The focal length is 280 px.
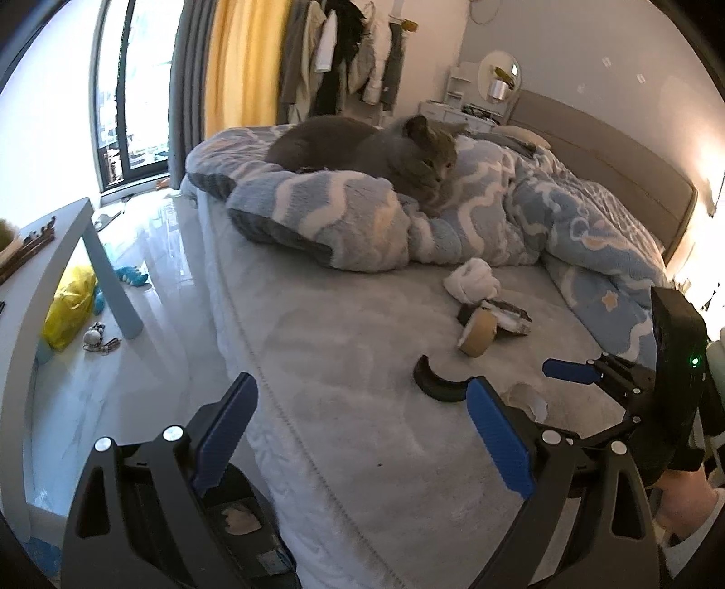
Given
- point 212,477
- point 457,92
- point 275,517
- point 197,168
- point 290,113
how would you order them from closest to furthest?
point 212,477 < point 275,517 < point 197,168 < point 290,113 < point 457,92

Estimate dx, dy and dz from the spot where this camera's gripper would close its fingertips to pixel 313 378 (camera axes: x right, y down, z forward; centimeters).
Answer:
(-3.7, 2.8, 8.6)

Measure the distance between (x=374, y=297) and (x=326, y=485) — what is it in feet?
0.628

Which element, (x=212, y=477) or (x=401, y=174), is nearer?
(x=212, y=477)

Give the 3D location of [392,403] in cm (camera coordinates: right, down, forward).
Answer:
(2.5, 8.0, 20.3)

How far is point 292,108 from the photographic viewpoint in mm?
1379

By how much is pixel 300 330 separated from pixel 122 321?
2.532ft

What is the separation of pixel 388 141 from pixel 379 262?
0.568ft

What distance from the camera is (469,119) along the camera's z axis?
1722 mm

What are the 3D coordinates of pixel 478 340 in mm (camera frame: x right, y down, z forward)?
(105, 35, 231)

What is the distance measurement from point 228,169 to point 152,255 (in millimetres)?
890

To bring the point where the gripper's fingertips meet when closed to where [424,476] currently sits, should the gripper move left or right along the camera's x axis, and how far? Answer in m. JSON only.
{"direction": "right", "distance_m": 0.044}

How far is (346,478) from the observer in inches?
6.30

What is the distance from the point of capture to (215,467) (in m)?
0.068

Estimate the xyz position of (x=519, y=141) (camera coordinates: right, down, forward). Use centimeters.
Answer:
(95.6, -95.5, 126.8)

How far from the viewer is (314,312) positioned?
264 mm

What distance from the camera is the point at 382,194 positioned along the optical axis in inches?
11.12

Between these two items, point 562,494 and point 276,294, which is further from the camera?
point 276,294

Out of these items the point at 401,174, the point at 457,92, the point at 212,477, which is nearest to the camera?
the point at 212,477

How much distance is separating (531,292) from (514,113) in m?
1.975

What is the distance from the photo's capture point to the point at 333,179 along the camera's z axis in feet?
0.851

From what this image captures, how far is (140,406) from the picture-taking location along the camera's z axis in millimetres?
524

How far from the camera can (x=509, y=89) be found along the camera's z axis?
1471 mm

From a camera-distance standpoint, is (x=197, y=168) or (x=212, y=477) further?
(x=197, y=168)

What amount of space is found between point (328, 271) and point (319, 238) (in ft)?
0.212

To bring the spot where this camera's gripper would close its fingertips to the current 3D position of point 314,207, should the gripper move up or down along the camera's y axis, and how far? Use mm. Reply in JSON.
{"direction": "up", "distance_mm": 122}

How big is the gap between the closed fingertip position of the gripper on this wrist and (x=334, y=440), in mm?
84
